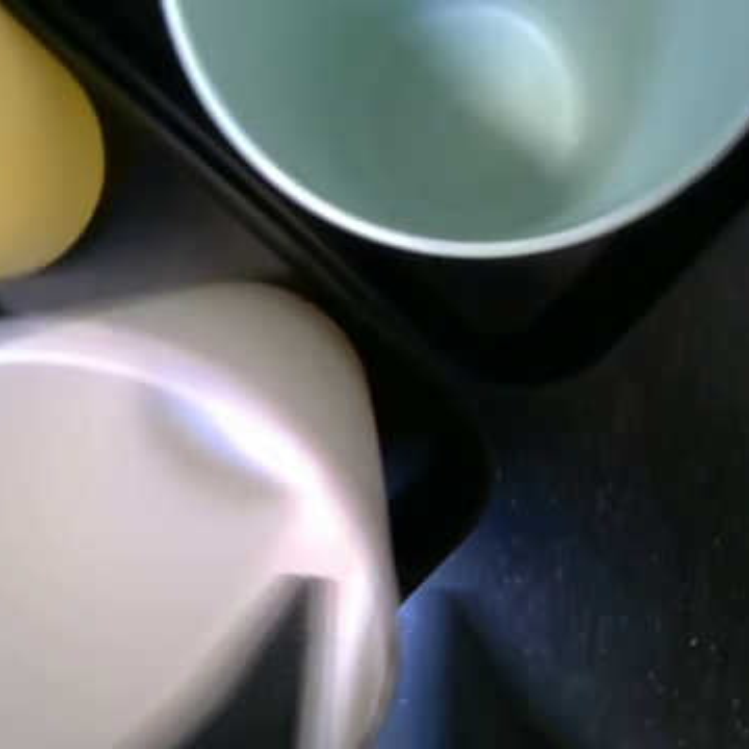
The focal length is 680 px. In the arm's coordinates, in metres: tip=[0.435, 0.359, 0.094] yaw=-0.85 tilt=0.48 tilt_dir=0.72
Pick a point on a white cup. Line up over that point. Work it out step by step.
White cup: pixel (90, 471)
Where the gripper would land: (382, 584)
Gap right in the picture ≈ -0.059 m
Gap up in the picture ≈ 0.009 m
Picture right, in the arm's axes = (cos(yaw), sin(yaw)) = (cos(-0.85), sin(-0.85)) = (0.660, -0.751)
Picture up, in the arm's axes = (-sin(yaw), cos(yaw)) = (0.751, 0.660)
Move = gap right × picture right + gap up × picture up = -0.059 × (0.660, -0.751) + 0.009 × (0.751, 0.660) = (-0.032, 0.050) m
Target = tip + move = (0.435, 0.359) + (-0.032, 0.050) = (0.403, 0.409) m
Distance to move = √((-0.032)² + 0.050²) = 0.059 m
Already lined up (within 0.02 m)? 0.059 ≥ 0.02, so no
